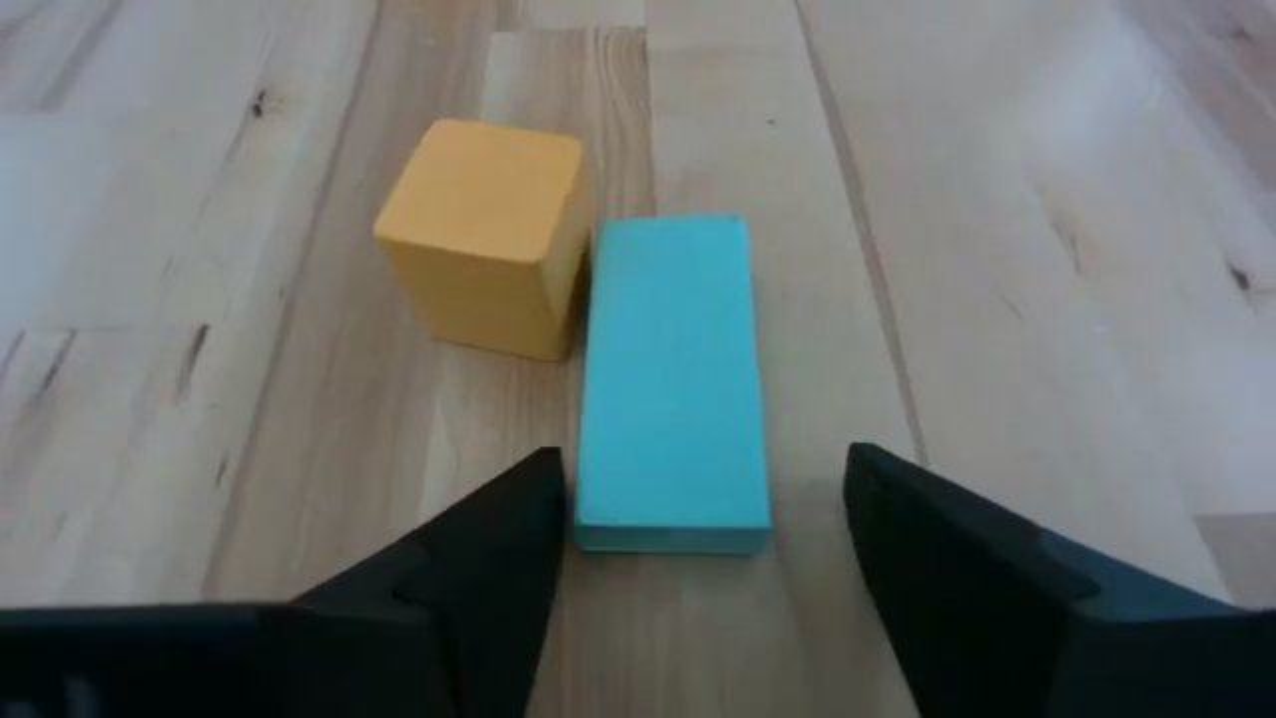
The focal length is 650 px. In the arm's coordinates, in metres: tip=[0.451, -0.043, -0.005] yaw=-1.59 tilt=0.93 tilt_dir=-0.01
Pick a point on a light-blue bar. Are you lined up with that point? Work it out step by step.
Light-blue bar: at (670, 379)
Going straight down, the gripper lands at: (704, 478)
Error right in the image ~ -0.005 m
Error up in the image ~ 0.011 m
Image right, in the arm's axes = (cos(yaw), sin(yaw)) = (cos(-1.59), sin(-1.59)) = (-0.019, -1.000)
Image up, in the arm's axes = (-sin(yaw), cos(yaw)) = (1.000, -0.019)
Move = error right * image right + error up * image up = -0.005 * (-0.019, -1.000) + 0.011 * (1.000, -0.019) = (0.011, 0.005) m
Goal = tip + move = (0.451, -0.043) + (0.011, 0.005) = (0.462, -0.038) m
Length of the move = sqrt(0.011**2 + 0.005**2) = 0.012 m
Lined up (within 0.02 m)? 0.012 < 0.02, so yes
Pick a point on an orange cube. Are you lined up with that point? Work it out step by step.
Orange cube: at (485, 236)
Going straight down, the gripper lands at: (704, 478)
Error right in the image ~ -0.035 m
Error up in the image ~ 0.029 m
Image right, in the arm's axes = (cos(yaw), sin(yaw)) = (cos(-1.59), sin(-1.59)) = (-0.019, -1.000)
Image up, in the arm's axes = (-sin(yaw), cos(yaw)) = (1.000, -0.019)
Move = error right * image right + error up * image up = -0.035 * (-0.019, -1.000) + 0.029 * (1.000, -0.019) = (0.030, 0.034) m
Goal = tip + move = (0.451, -0.043) + (0.030, 0.034) = (0.481, -0.009) m
Length of the move = sqrt(0.030**2 + 0.034**2) = 0.045 m
Lined up (within 0.02 m)? 0.045 >= 0.02, so no
